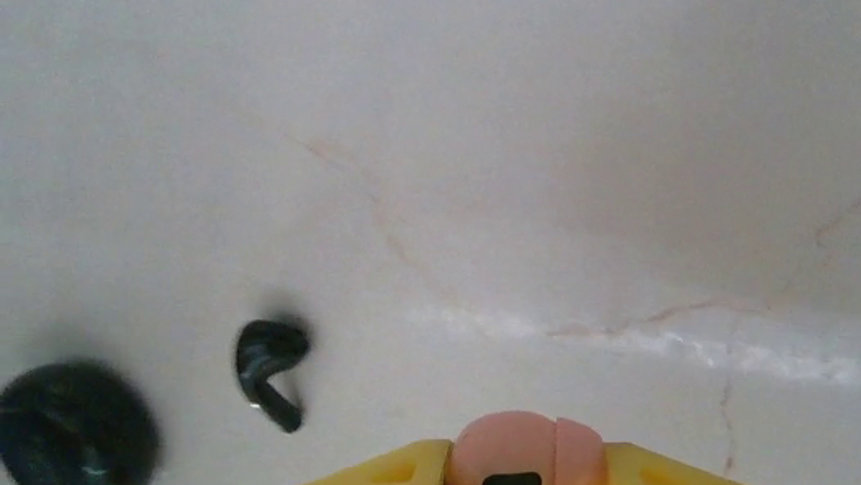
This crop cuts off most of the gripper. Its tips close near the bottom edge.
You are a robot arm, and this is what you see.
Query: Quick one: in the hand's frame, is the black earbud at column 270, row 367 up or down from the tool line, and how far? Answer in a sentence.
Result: Shift 2.0 cm down.
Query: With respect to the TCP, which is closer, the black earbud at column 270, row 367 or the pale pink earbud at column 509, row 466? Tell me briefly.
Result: closer: the pale pink earbud
